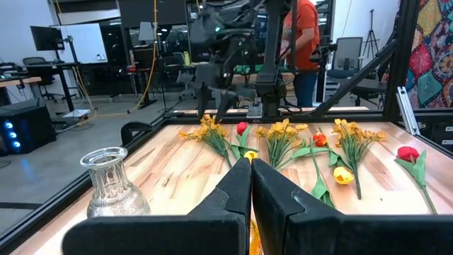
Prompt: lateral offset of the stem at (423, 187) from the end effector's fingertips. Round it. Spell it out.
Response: Right: thirteen inches

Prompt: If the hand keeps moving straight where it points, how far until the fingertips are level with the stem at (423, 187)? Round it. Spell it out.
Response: Nine inches

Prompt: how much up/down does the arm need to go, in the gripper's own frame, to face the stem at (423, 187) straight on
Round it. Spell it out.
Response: Down: seven inches

